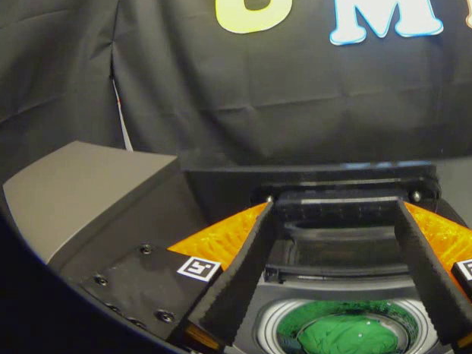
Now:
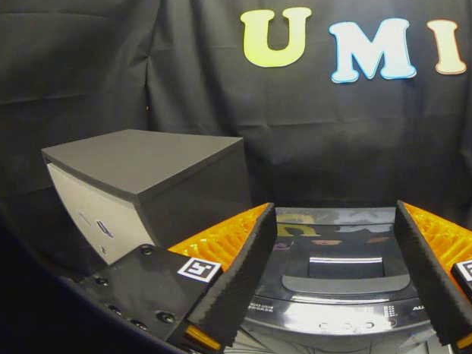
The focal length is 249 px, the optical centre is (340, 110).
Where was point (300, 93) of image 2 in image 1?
[291, 61]
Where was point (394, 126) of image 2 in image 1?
[416, 100]
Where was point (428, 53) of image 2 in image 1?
[454, 3]
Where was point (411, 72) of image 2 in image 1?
[436, 27]
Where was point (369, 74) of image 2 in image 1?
[380, 31]
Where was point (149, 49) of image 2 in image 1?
[113, 34]
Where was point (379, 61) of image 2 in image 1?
[392, 14]
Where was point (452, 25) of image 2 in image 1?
out of view
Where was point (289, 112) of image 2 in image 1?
[278, 88]
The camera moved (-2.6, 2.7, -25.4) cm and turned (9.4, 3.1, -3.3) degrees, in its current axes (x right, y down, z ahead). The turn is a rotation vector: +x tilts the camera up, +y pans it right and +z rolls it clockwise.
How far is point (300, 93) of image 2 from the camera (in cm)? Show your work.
Same point in image 1: (291, 61)
Lens distortion: too large to triangulate
Estimated depth ≈ 103.8 cm
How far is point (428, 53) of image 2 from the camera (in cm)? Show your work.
Same point in image 1: (454, 3)
Lens distortion: too large to triangulate
Estimated depth ≈ 104.1 cm
